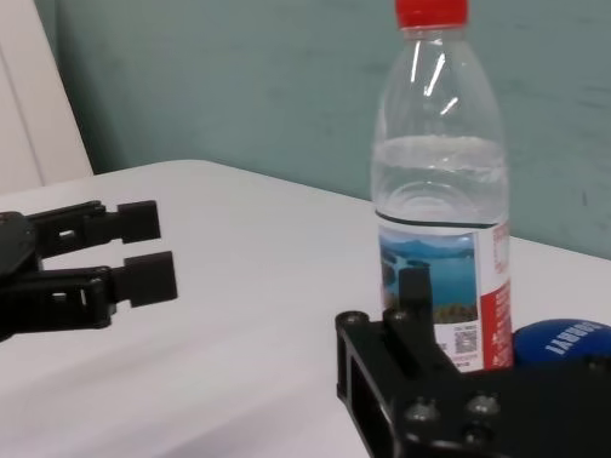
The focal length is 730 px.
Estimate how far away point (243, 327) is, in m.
0.516
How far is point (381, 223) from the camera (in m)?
0.332
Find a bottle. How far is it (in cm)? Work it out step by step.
Position in the image: (439, 172)
Endpoints: (371, 178), (507, 174)
Size in pixels = √((507 - 371)² + (178 - 174)²) = 136 px
Actual size ≈ 6.1 cm
Depth = focal length × actual size / size in pixels = 730 × 6.1 / 136 = 32.7 cm
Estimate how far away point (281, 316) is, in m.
0.532
